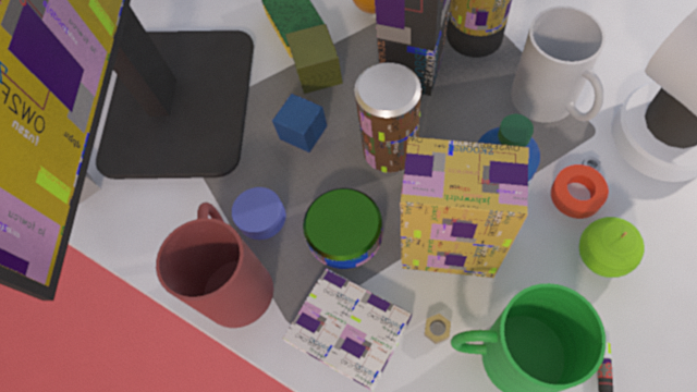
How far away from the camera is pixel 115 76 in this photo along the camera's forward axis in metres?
0.716

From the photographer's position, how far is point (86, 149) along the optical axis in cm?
47.8

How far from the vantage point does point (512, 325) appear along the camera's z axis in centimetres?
51.6

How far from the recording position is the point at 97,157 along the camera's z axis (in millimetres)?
649

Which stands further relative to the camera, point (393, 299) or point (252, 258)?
point (393, 299)

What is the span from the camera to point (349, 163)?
62.3 cm

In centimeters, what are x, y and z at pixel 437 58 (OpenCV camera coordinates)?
(10.9, -16.5, 62.4)

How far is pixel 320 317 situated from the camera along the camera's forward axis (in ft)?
1.711

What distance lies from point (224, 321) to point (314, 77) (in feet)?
1.015

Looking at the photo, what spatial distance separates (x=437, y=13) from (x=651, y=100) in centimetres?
27.1

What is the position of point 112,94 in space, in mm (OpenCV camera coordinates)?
(-291, -126, 689)

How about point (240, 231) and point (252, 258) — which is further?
point (240, 231)

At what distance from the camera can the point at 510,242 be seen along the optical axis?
44.7 cm

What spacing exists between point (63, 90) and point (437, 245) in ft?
1.116

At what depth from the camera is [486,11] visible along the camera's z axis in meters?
0.604

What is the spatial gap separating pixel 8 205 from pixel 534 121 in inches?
20.91
